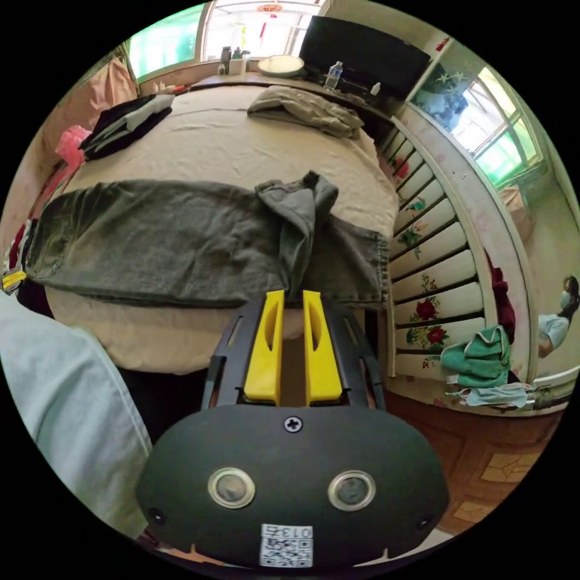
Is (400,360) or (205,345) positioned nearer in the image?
(205,345)

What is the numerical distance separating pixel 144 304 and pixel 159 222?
15.9cm

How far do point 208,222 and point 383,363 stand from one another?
126.1 centimetres

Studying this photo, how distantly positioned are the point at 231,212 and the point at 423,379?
3.749 feet

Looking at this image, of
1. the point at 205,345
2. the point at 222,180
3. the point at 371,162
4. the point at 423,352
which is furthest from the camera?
the point at 423,352

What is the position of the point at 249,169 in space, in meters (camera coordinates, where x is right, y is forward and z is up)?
(-0.104, 0.349, 0.316)

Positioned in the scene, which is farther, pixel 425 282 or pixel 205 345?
pixel 425 282

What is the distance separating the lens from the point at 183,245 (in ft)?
0.837

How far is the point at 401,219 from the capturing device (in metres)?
0.909

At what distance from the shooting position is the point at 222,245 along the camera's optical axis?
27.5 centimetres

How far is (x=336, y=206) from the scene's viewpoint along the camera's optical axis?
1.210 ft

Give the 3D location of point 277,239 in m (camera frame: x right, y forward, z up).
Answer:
(-0.025, 0.298, 0.102)

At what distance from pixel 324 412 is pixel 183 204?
383mm

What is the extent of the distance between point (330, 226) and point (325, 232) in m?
0.017

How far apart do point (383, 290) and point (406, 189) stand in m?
1.034

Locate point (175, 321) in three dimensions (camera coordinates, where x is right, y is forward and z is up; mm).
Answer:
(-188, 237, -42)

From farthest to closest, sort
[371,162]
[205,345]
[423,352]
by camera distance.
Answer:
[423,352]
[371,162]
[205,345]

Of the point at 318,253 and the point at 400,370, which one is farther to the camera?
the point at 400,370

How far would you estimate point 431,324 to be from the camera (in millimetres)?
683

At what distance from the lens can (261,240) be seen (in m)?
0.294

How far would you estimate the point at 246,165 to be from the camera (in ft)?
1.150

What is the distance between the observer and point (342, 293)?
304mm

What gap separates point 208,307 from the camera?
25.7 cm
